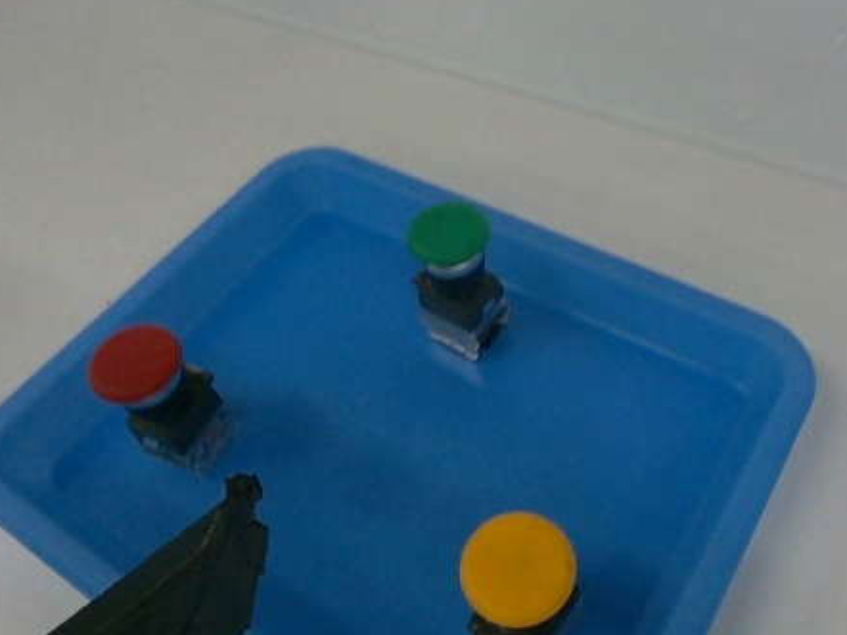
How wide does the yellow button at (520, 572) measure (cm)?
3.7
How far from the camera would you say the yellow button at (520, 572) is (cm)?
24.9
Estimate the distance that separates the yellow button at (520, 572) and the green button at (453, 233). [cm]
15.7
